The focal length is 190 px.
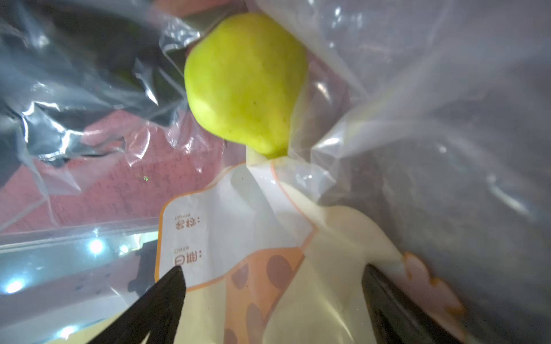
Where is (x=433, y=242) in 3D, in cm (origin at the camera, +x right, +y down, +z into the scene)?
(5.8, 2.5, 6.9)

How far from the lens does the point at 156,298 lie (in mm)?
76

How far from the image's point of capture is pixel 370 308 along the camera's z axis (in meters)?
0.09

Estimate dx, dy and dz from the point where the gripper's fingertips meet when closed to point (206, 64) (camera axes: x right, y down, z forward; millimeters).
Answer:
(-35, -102, 6)

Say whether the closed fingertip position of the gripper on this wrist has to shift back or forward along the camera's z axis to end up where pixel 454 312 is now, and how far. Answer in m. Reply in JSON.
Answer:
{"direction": "back", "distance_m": 0.031}

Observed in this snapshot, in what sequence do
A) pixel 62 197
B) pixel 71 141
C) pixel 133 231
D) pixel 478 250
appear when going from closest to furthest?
pixel 478 250
pixel 71 141
pixel 62 197
pixel 133 231

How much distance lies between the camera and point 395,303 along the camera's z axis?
0.230ft

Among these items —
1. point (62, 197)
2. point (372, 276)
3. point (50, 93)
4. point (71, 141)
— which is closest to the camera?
point (372, 276)

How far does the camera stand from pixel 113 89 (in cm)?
11.1

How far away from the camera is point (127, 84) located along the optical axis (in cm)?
11.2

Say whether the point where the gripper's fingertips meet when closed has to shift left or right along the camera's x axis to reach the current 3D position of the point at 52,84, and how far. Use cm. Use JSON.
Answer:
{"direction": "left", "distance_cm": 11.8}

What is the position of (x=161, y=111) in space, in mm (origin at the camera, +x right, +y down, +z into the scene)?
(-79, -38, 140)

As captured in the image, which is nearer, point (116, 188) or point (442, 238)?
point (442, 238)

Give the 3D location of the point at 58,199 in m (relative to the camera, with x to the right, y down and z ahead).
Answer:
(-0.558, 0.075, 0.503)

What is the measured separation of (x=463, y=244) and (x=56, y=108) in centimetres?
20.9

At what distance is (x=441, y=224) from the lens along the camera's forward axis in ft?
0.22

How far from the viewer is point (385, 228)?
3.36 inches

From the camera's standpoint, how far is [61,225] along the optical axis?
55.3 centimetres

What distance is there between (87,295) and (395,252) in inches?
14.12

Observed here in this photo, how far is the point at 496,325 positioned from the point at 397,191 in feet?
0.14

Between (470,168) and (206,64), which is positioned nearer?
(470,168)

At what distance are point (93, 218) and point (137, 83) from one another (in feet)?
2.18

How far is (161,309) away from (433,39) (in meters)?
0.14

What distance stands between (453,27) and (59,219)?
82.7 centimetres

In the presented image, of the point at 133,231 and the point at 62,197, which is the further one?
the point at 133,231

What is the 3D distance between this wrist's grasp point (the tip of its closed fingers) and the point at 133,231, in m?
0.71

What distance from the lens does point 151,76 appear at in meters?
0.12
